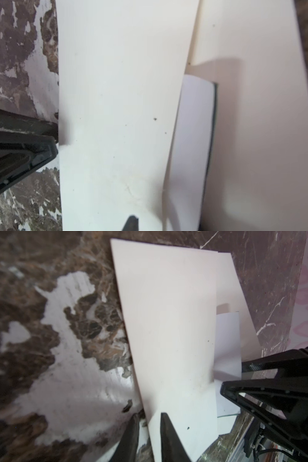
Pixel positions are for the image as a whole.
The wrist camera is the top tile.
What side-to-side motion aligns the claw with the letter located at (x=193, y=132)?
1.6 cm to the right
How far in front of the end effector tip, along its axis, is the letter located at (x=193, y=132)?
1.5 cm
